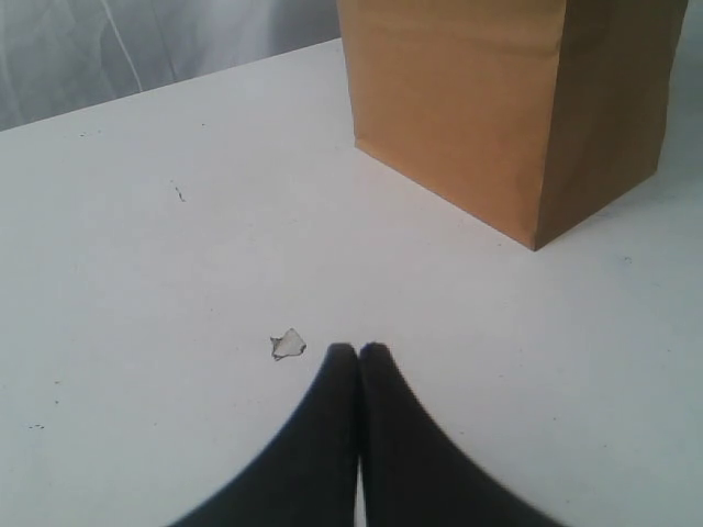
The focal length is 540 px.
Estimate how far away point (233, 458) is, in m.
0.27
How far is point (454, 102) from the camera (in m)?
0.36
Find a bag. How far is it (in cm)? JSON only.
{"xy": [494, 100], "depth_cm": 32.5}
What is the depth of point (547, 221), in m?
0.35
